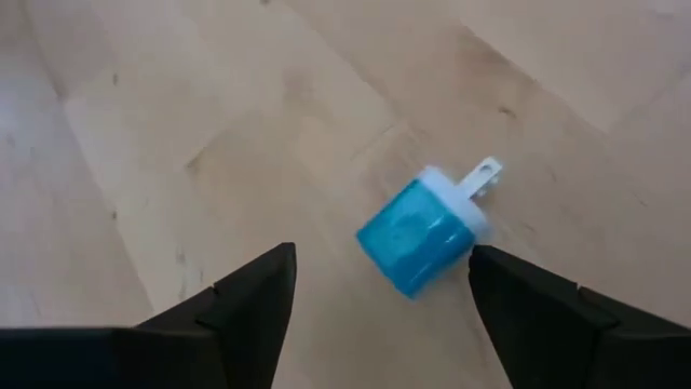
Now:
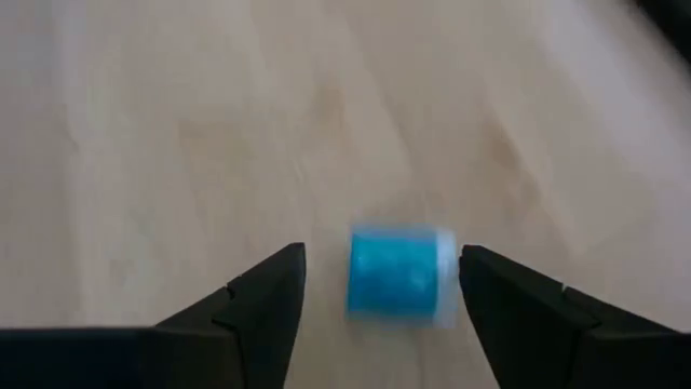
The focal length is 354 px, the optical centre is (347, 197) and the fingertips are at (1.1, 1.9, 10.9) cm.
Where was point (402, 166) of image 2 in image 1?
[383, 116]
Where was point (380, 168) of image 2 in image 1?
[362, 128]
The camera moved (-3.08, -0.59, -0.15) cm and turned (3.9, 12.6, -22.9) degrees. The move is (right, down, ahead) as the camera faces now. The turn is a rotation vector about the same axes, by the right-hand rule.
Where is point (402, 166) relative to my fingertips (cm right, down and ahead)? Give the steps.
Match in image 1: (383, 116)
Lens distortion: small
Corrected for the turn = (383, 116) rotated by (-3.9, -12.6, 22.9) degrees = (330, 146)
Shift in x = 330 - 402 = -72 px
Pixels from centre = 330 - 347 = -17 px
Depth = (focal length · move right - pixels from centre · move ahead) / shift = (354 · (-3.08) - (-17) · (-0.15)) / (-72) = (-1090.32 - 2.55) / (-72) = -1092.87 / (-72) = 15.2 cm
Right of the camera = (x - centre x) · depth / focal length = (402 - 347) · 15.2 / 354 = 2.4 cm
Down from the camera = (y - centre y) · depth / focal length = (166 - 197) · 15.2 / 354 = -1.3 cm
Offset = (right, down, depth) - fingertips = (2.4, -1.3, 15.2) - (1.1, 1.9, 10.9) = (1.3, -3.2, 4.3) cm
If I closed now, would that point be between the fingertips? no
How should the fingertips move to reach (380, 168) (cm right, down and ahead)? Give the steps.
Match in image 1: (362, 128)
Lens distortion: small
Corrected for the turn = (362, 128) rotated by (-3.9, -12.6, 22.9) degrees = (307, 148)
Shift in x = 307 - 380 = -73 px
Pixels from centre = 307 - 347 = -40 px
Depth = (focal length · move right - pixels from centre · move ahead) / shift = (354 · (-3.08) - (-40) · (-0.15)) / (-73) = (-1090.32 - 6) / (-73) = -1096.32 / (-73) = 15.0 cm
Right of the camera = (x - centre x) · depth / focal length = (380 - 347) · 15.0 / 354 = 1.4 cm
Down from the camera = (y - centre y) · depth / focal length = (168 - 197) · 15.0 / 354 = -1.2 cm
Offset = (right, down, depth) - fingertips = (1.4, -1.2, 15.0) - (1.1, 1.9, 10.9) = (0.3, -3.1, 4.1) cm
If I closed now, would that point be between the fingertips? no
